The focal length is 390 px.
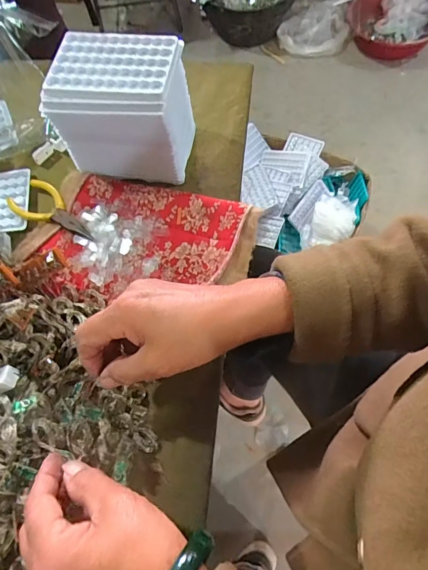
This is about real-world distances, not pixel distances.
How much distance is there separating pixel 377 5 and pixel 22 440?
5.927ft

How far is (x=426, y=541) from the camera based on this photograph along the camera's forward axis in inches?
7.84

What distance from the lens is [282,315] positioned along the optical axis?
28.1cm

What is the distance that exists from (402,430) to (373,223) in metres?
1.064

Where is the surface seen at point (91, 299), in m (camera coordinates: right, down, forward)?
(-0.120, 0.014, 0.387)

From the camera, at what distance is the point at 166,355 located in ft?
0.899

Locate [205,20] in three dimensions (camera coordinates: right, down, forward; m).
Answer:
(-0.036, -1.116, 1.662)

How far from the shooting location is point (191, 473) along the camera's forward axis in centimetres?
33.9

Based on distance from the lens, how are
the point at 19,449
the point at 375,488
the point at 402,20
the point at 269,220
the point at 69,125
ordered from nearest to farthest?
1. the point at 375,488
2. the point at 19,449
3. the point at 69,125
4. the point at 269,220
5. the point at 402,20

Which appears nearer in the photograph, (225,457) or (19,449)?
(19,449)

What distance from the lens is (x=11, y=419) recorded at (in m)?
0.316

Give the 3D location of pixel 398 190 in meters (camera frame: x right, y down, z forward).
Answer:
(0.567, -0.289, 1.211)

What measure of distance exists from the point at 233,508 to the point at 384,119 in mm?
1325

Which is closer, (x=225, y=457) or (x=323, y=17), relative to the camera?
(x=225, y=457)

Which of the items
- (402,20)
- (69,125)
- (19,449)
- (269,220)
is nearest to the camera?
(19,449)

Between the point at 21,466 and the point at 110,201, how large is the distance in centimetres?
27.5

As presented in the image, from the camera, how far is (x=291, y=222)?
935 millimetres

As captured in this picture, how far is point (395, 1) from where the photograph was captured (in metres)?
1.450

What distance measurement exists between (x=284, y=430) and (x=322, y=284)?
0.803 m

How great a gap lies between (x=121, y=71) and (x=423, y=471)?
40.5cm

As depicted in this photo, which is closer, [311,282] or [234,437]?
[311,282]

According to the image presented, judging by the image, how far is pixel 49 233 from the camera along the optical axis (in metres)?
0.427

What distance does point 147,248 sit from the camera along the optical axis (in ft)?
1.370
